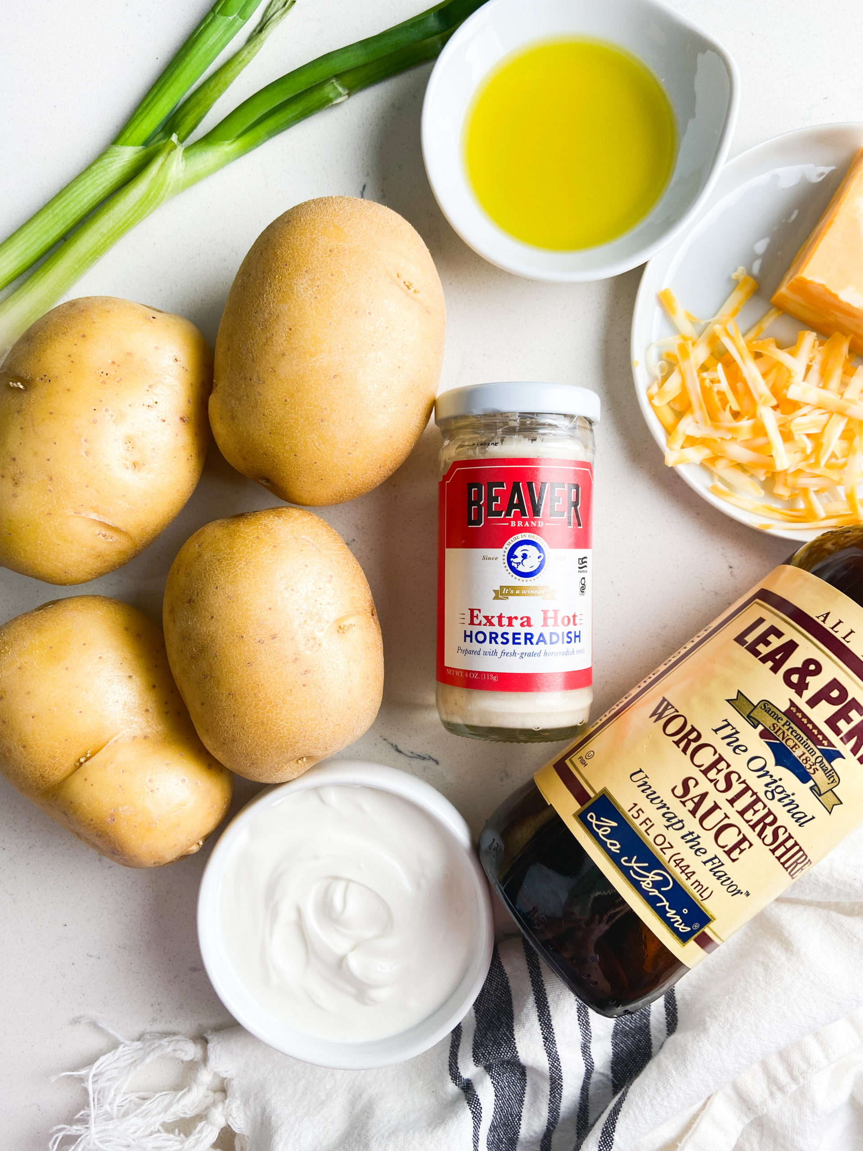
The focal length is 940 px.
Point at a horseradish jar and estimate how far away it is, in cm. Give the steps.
Pixel: (514, 559)
Endpoints: (514, 739), (518, 383)
Span in the image = sqrt((518 - 514)**2 + (739 - 383)**2) = 356 px
True span ~ 10.1 cm
Distance from the camera = focal length * true span / span in the image = 940 * 10.1 / 356 = 26.7 cm
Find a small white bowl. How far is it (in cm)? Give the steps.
Pixel: (281, 1029)
Endpoints: (309, 1061), (384, 767)
Span in the image = sqrt((384 - 309)**2 + (1061 - 767)**2) = 303 px
True span ~ 9.2 cm
Distance from the camera = focal length * true span / span in the image = 940 * 9.2 / 303 = 28.5 cm
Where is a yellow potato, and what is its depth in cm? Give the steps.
Pixel: (329, 352)
Endpoints: (295, 502), (364, 200)
Span in the image = sqrt((364 - 295)**2 + (502 - 200)**2) = 310 px
True span ~ 8.2 cm
Distance from the camera = focal length * true span / span in the image = 940 * 8.2 / 310 = 24.9 cm
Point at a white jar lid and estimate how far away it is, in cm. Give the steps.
Pixel: (518, 399)
Endpoints: (435, 401), (598, 399)
Span in the image = sqrt((598 - 435)**2 + (401 - 399)**2) = 163 px
True span ~ 4.6 cm
Distance from the camera = focal length * true span / span in the image = 940 * 4.6 / 163 = 26.5 cm
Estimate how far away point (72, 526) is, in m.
0.25
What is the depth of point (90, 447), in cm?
24.9
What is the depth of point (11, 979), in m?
0.32
